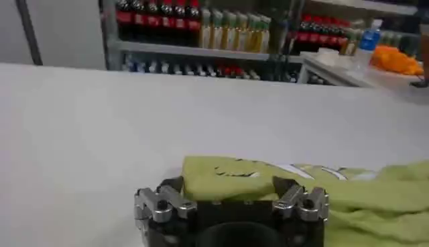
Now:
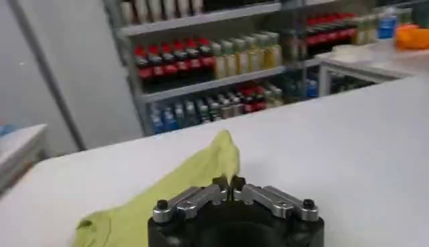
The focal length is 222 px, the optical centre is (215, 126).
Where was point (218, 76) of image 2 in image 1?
[201, 45]
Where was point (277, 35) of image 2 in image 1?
[269, 20]
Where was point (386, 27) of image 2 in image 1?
[369, 38]
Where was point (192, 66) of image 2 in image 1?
[177, 25]
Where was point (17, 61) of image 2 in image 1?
out of view
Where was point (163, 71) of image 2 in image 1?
[144, 21]
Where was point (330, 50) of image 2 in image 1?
[317, 51]
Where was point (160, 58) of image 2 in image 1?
[143, 6]
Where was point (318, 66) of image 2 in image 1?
[300, 65]
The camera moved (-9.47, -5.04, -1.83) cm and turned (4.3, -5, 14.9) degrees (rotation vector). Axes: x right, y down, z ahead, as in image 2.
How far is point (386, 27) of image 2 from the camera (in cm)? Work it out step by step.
Same point in image 1: (369, 38)
Lens distortion: small
With the camera's turn undone = (369, 38) rotated by (-4.3, 5, -14.9) degrees = (366, 12)
Shift in x = 366 - 386 = -20 px
Pixels from centre = 366 - 215 = 151 px
Depth = (focal length × move right - pixels from centre × move ahead) / shift = (222 × (-9.47) - 151 × (-1.83)) / (-20) = (-2102.34 - (-276.33)) / (-20) = -1826.01 / (-20) = 91.3 cm
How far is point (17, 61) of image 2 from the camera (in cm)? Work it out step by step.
Same point in image 1: out of view, so can't triangulate
Depth ≈ 150.9 cm
